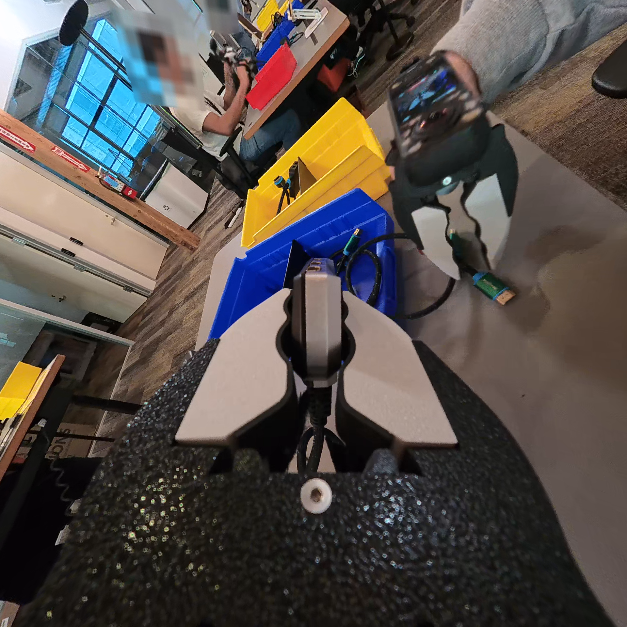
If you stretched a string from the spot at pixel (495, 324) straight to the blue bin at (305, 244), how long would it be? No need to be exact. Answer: 0.3 m
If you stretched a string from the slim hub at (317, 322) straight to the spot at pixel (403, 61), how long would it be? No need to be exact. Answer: 3.0 m
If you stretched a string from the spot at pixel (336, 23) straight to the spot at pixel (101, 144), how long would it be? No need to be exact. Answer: 5.1 m
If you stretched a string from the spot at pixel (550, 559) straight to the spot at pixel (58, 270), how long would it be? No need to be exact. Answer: 5.2 m
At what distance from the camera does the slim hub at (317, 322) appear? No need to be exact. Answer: 0.1 m
